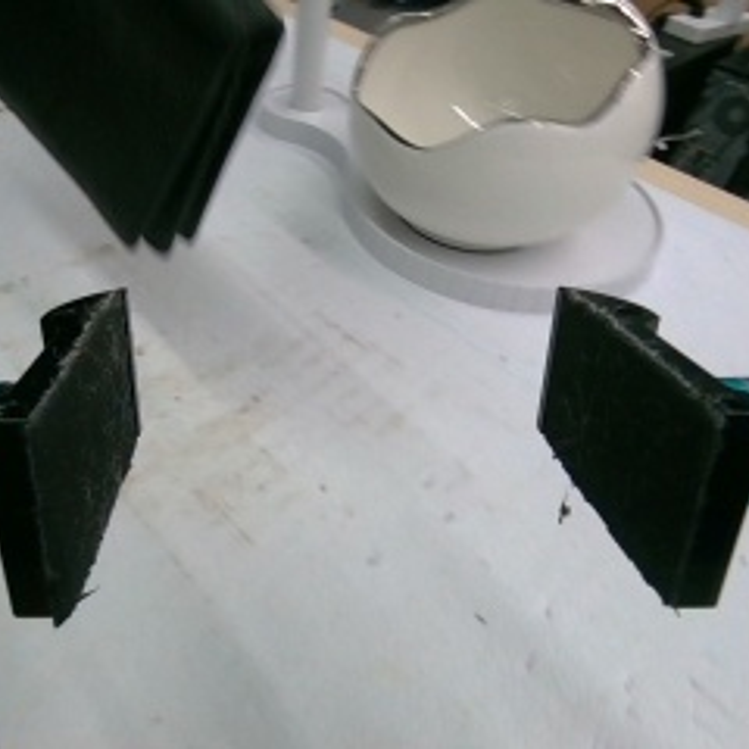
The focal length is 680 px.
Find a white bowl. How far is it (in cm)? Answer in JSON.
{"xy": [504, 85], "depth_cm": 34.7}
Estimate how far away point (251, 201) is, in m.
0.372
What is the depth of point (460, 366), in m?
0.286
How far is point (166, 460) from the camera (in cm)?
24.5
